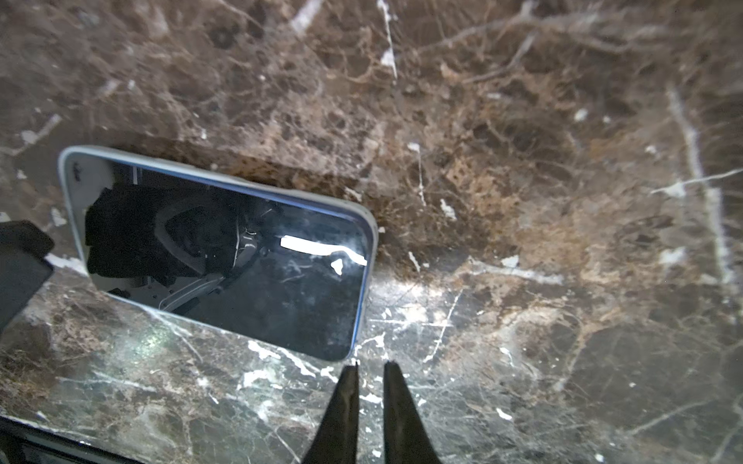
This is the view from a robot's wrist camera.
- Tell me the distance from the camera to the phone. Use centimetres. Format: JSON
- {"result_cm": 12.1}
